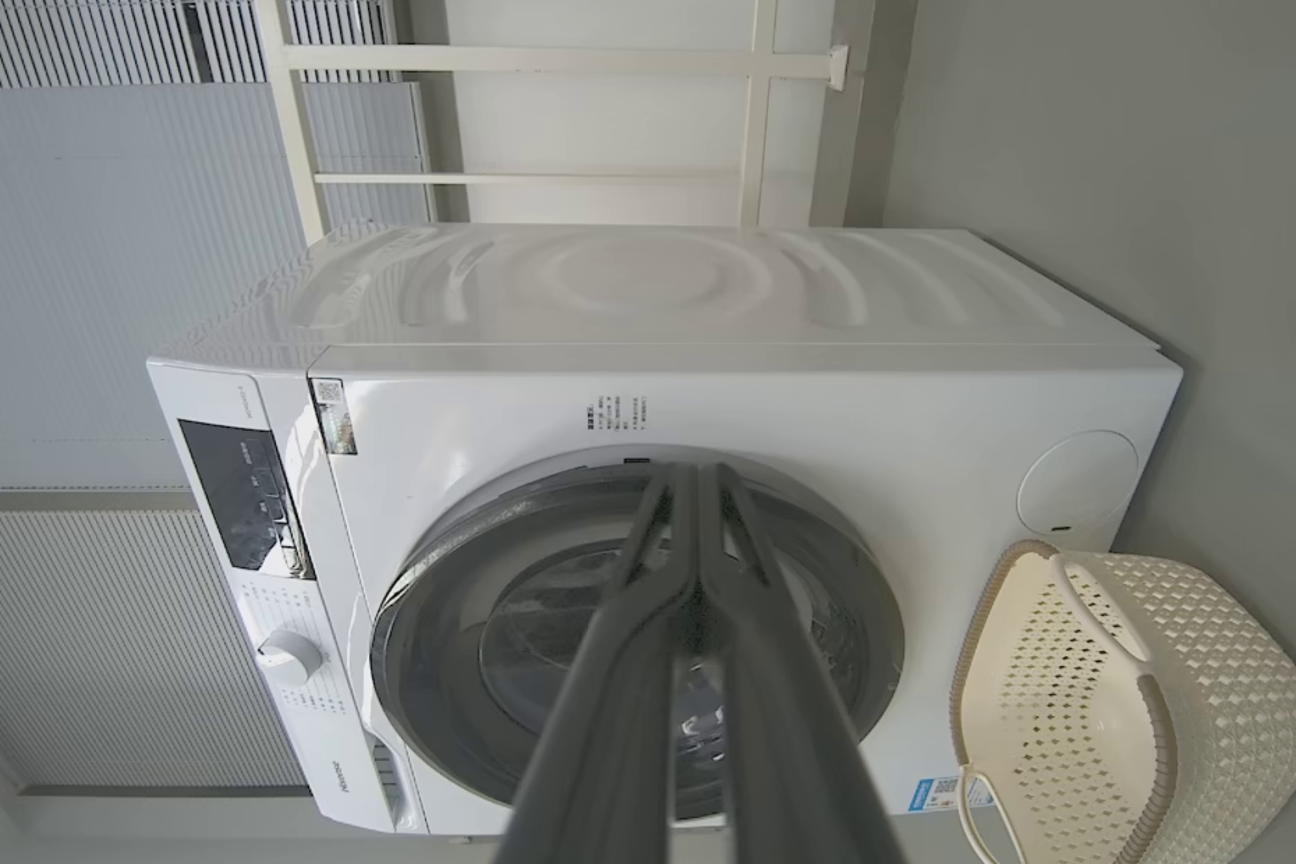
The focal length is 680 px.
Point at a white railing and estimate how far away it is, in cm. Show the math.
Pixel: (761, 66)
Endpoints: (264, 55), (773, 37)
Size in pixels = sqrt((773 - 264)**2 + (55 - 37)**2) = 509 px
Physical size ~ 79.3 cm
Depth = focal length * physical size / size in pixels = 680 * 79.3 / 509 = 105.9 cm
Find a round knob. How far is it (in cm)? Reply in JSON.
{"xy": [290, 658], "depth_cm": 59.4}
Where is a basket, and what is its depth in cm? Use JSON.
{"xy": [1207, 751], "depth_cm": 38.1}
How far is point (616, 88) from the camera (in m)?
1.153
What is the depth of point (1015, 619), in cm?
60.5
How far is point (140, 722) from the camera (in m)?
1.954
